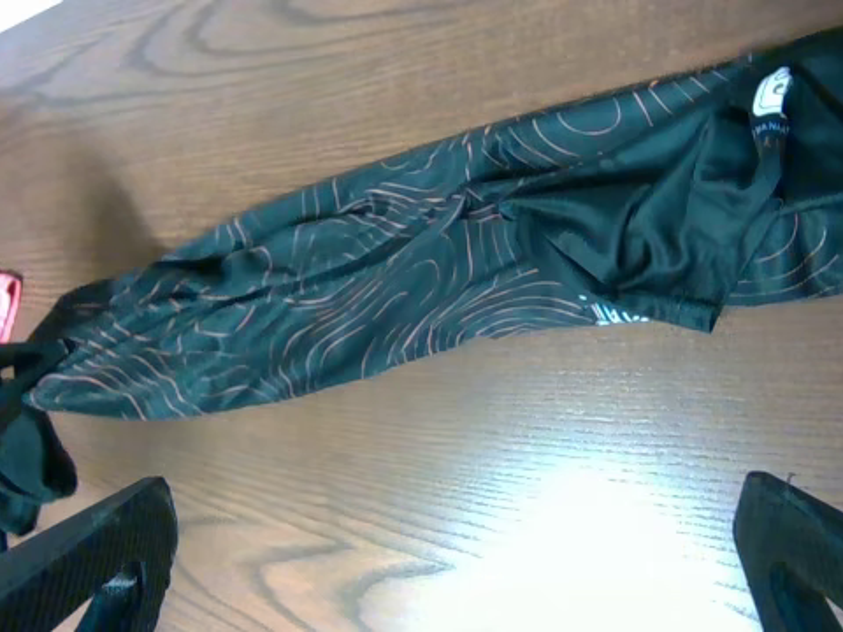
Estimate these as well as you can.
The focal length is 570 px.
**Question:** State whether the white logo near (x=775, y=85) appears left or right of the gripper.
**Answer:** Right

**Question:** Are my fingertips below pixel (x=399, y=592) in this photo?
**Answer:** No

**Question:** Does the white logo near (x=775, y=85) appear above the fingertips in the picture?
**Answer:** Yes

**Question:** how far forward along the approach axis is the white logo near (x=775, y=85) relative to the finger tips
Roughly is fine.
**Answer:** 9 in

